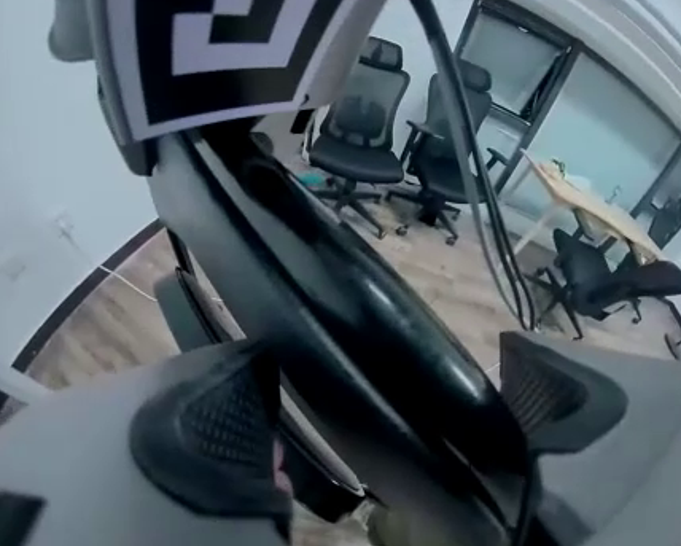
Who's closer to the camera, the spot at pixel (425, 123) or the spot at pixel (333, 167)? Looking at the spot at pixel (425, 123) and the spot at pixel (333, 167), what sits nearer the lens is the spot at pixel (333, 167).
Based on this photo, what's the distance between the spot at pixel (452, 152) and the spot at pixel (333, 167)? The distance separating the spot at pixel (452, 152) and the spot at pixel (333, 167) is roughly 0.98 meters.
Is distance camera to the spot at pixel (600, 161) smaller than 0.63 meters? no
